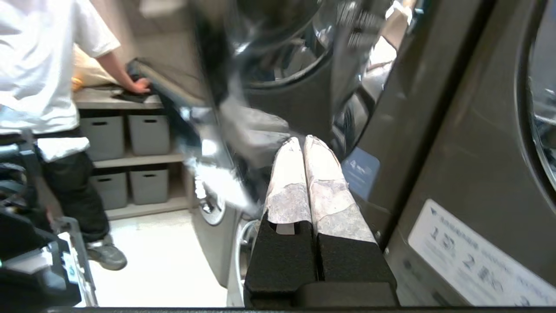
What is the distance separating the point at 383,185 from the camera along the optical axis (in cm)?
55.3

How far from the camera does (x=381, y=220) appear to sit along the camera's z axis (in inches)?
22.89

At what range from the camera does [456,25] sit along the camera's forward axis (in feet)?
1.350

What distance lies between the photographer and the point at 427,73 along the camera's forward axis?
0.452 m

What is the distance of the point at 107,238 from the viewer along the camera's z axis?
5.312 ft

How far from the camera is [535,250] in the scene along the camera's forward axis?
31.7 centimetres

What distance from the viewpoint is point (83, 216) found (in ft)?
4.869

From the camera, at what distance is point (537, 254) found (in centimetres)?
31.6

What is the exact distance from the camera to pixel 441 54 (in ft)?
1.421
